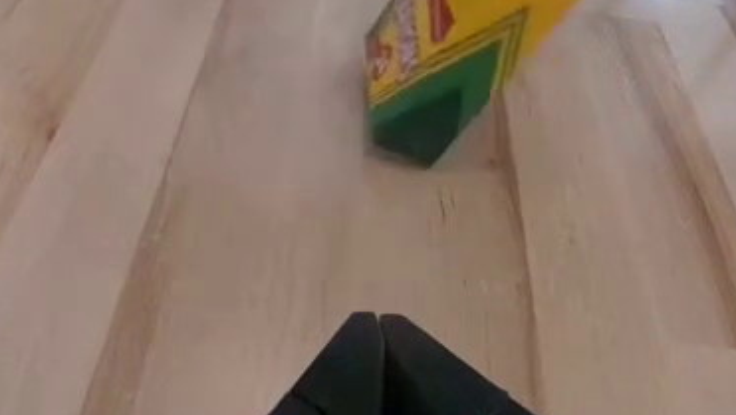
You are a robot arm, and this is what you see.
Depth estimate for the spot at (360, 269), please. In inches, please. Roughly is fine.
9 inches.
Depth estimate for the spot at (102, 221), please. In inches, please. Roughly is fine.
9 inches.
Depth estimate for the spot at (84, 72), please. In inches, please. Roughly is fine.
11 inches.
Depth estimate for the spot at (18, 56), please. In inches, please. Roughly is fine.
11 inches.
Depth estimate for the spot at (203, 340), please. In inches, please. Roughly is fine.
8 inches.
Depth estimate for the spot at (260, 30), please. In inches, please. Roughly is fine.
12 inches.
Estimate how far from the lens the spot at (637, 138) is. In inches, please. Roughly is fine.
12 inches.
